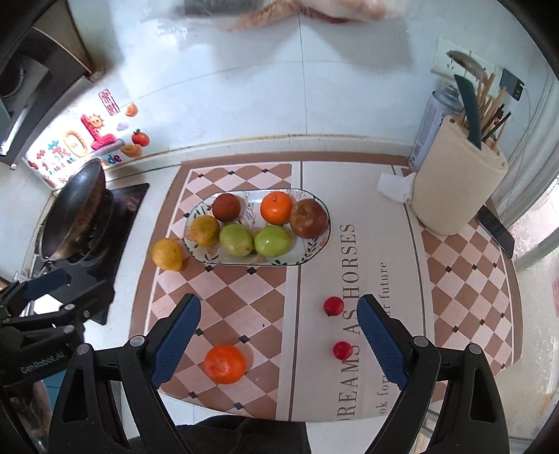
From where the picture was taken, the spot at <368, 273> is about 353 mm away.
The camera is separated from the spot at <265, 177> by 482 mm.
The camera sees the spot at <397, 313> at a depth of 312 mm.
